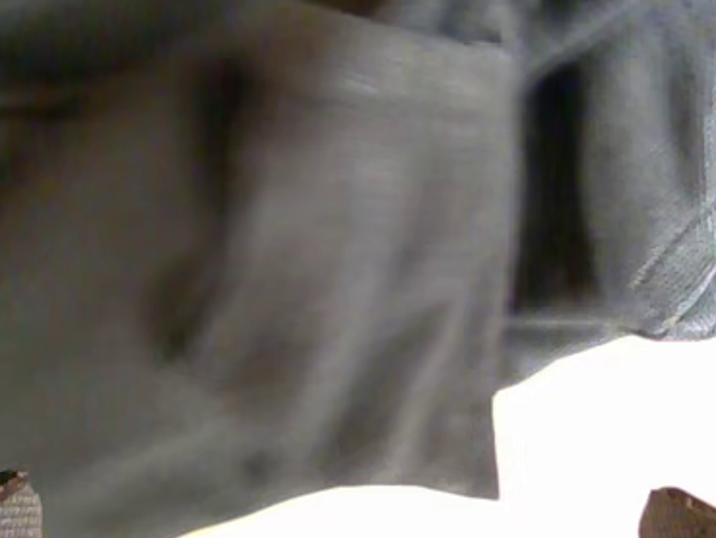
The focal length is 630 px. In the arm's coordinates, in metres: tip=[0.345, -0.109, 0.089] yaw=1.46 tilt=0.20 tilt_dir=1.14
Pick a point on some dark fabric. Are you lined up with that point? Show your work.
Dark fabric: at (220, 193)
Going straight down, the gripper lands at: (275, 237)
Error right in the picture ~ -0.013 m
Error up in the picture ~ 0.020 m
Picture right, in the arm's axes = (cos(yaw), sin(yaw)) = (cos(1.46), sin(1.46)) = (0.111, 0.994)
Picture up, in the arm's axes = (-sin(yaw), cos(yaw)) = (-0.994, 0.111)
Move = error right * picture right + error up * picture up = -0.013 * (0.111, 0.994) + 0.020 * (-0.994, 0.111) = (-0.021, -0.011) m
Goal = tip + move = (0.345, -0.109) + (-0.021, -0.011) = (0.324, -0.120) m
Length of the move = sqrt((-0.021)**2 + (-0.011)**2) = 0.024 m
Lined up (within 0.02 m)? 0.024 >= 0.02, so no
